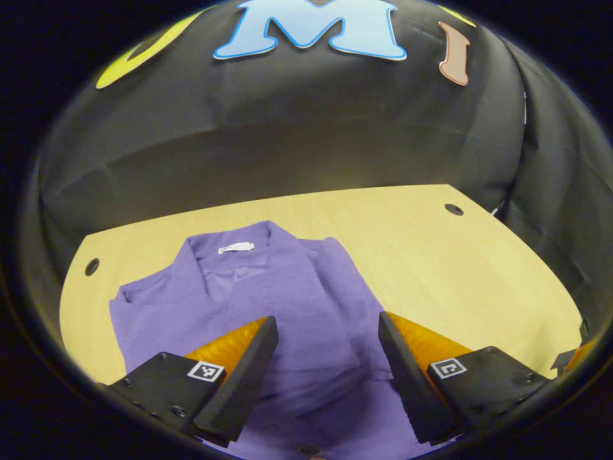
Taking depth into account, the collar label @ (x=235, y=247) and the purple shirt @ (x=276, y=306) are 0.13 meters apart.
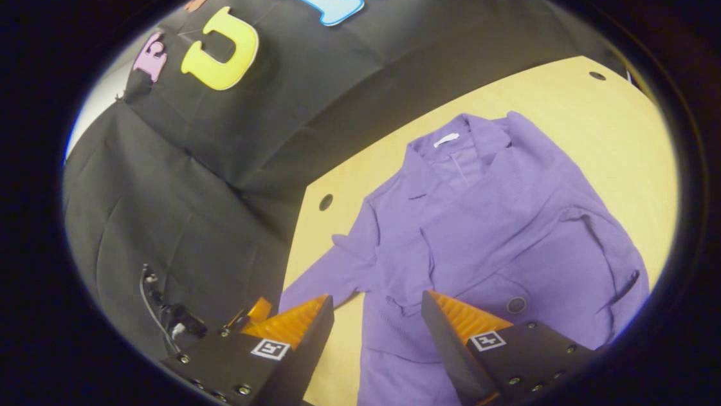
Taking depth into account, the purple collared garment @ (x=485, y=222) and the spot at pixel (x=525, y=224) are 0.05 meters apart.
